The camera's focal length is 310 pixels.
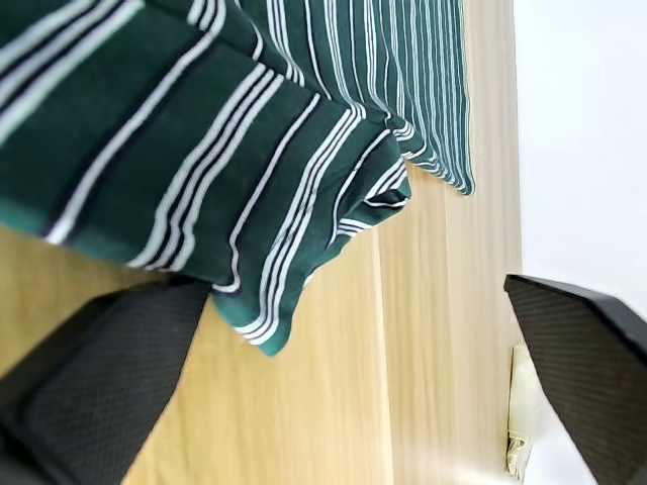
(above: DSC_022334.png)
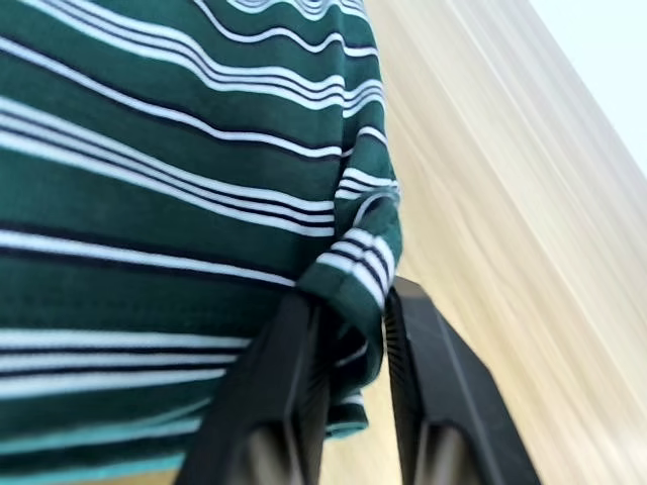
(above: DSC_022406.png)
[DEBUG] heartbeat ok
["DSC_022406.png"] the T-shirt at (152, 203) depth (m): 0.098
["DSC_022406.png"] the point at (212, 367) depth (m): 0.093
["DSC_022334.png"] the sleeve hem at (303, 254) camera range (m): 0.131
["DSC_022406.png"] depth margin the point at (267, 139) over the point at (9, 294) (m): 0.041
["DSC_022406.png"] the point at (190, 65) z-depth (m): 0.119
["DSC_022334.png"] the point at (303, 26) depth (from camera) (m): 0.133
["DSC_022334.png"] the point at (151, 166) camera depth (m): 0.084
